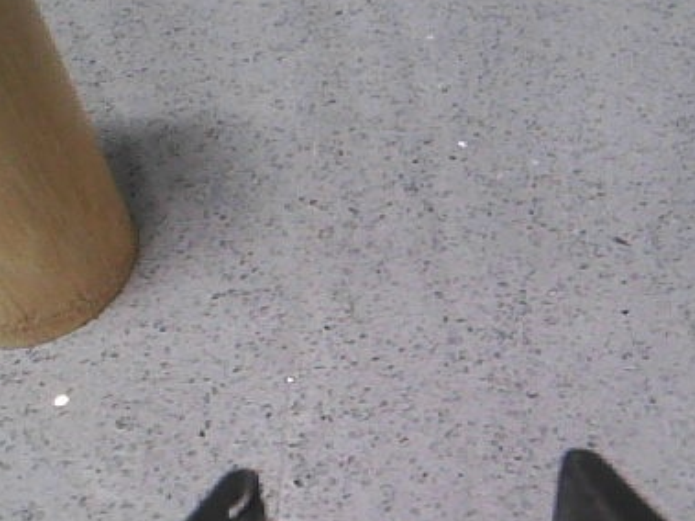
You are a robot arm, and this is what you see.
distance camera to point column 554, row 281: 0.330m
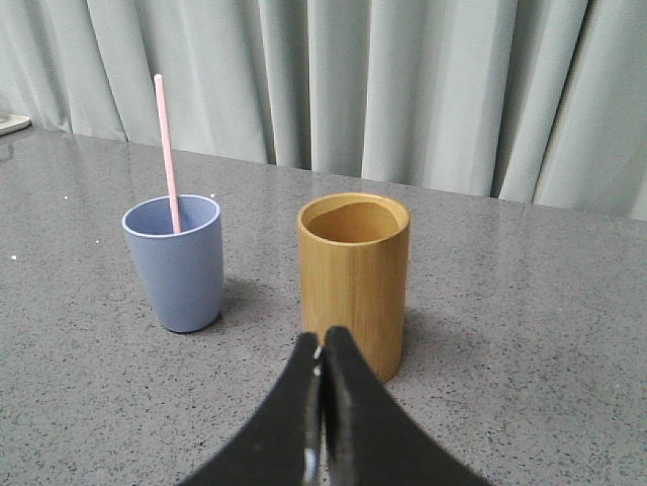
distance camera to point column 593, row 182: 0.630m
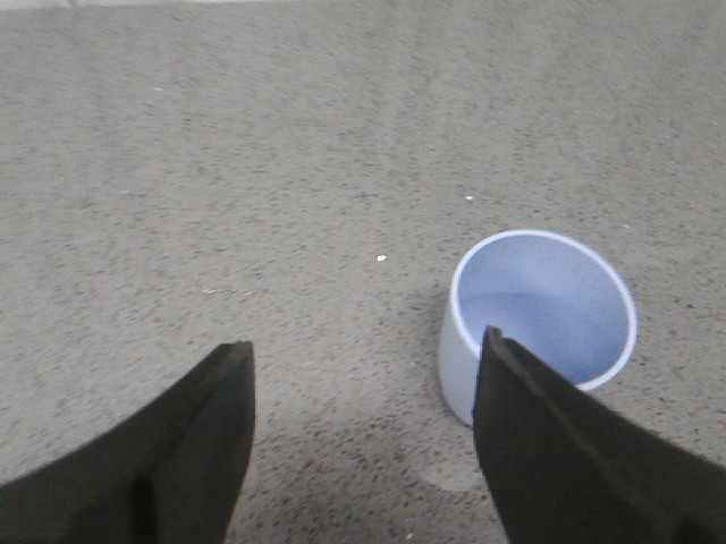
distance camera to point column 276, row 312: 0.350m
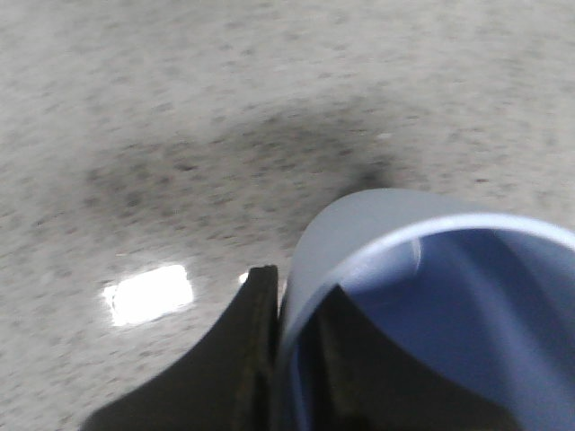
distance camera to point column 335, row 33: 0.184m
